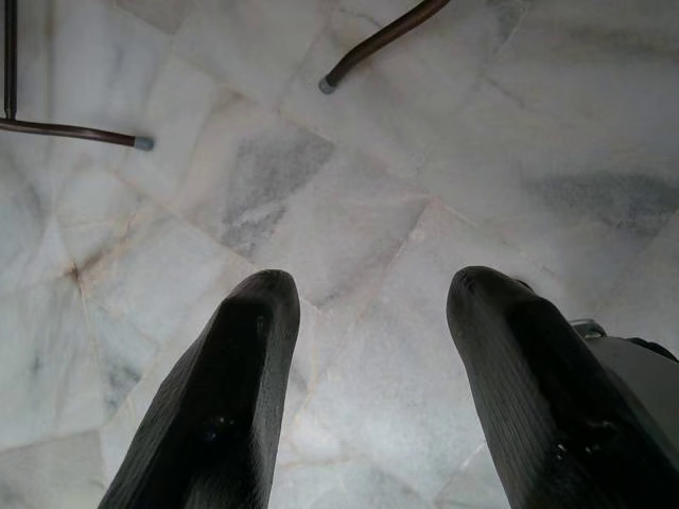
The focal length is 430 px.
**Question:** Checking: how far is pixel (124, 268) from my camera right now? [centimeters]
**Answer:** 86.0cm.

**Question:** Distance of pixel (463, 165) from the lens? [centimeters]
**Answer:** 66.6cm.

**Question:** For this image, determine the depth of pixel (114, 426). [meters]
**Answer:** 0.850m.

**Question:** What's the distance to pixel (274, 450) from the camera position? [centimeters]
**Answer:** 8.2cm.

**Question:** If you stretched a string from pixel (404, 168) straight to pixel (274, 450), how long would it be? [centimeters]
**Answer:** 64.7cm.

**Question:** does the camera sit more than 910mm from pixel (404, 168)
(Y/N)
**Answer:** N.

